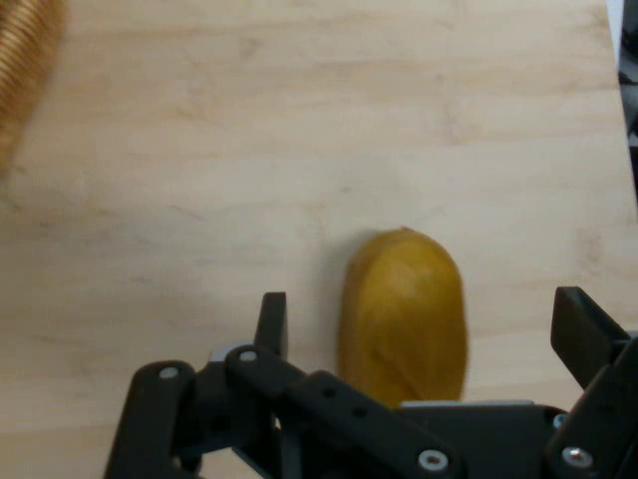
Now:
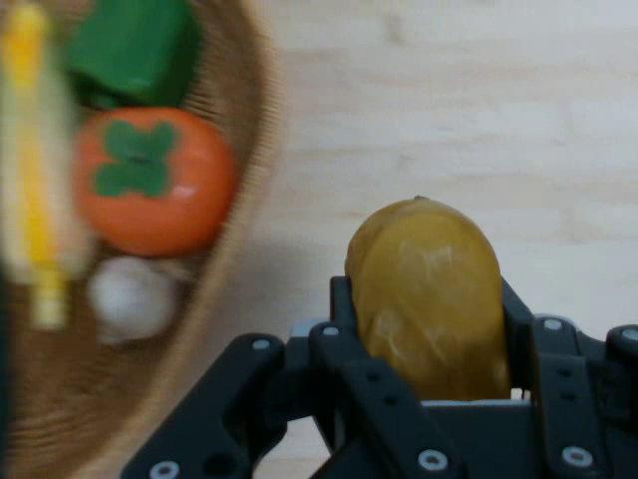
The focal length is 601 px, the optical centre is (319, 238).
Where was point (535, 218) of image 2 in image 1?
[414, 117]
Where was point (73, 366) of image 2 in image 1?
out of view
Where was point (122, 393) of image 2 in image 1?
out of view
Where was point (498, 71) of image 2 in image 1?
out of view
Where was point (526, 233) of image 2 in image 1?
[403, 136]
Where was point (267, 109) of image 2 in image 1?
out of view
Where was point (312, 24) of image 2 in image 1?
out of view
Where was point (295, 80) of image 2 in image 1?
out of view
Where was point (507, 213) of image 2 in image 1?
[380, 112]
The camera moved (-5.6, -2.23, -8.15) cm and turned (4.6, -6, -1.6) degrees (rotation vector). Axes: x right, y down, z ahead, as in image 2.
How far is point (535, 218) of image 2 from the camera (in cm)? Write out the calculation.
Same point in image 1: (414, 117)
Lens distortion: small
Without the rotation = (414, 117) rotated by (-4.6, 6, 1.6) degrees = (481, 168)
Parallax in x = 481 - 535 = -54 px
Pixels from centre = 481 - 319 = 162 px
Depth = (focal length × move right - pixels from centre × move ahead) / parallax = (601 × (-5.6) - 162 × (-8.15)) / (-54) = (-3365.6 - (-1320.3)) / (-54) = -2045.3 / (-54) = 37.9 cm
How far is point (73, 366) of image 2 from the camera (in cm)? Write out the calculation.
Same point in image 1: out of view, so can't triangulate
Estimated depth ≈ 37.5 cm
